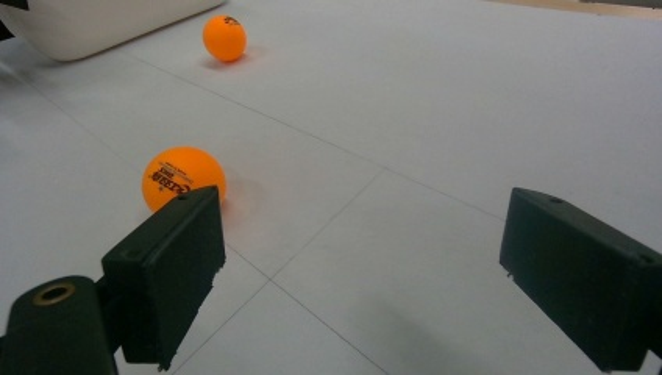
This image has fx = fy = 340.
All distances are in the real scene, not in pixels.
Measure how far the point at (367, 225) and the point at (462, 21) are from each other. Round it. 28cm or so.
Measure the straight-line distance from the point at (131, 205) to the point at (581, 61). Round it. I get 34cm.
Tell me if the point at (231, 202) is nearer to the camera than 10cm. No
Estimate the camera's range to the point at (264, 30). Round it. Somewhere near 38cm.
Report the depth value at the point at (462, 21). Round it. It's 35cm away.
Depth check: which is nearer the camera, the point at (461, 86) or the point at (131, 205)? The point at (131, 205) sits closer.
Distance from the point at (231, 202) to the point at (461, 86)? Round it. Close to 19cm.
